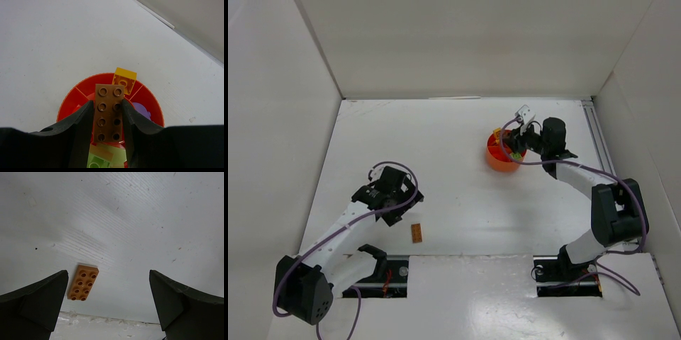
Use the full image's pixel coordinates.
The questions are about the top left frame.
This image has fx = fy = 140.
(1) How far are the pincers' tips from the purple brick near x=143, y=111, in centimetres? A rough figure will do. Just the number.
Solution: 8
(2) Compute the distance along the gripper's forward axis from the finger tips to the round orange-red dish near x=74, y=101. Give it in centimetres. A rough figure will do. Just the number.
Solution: 4
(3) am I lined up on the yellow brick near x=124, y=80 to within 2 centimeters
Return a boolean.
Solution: False
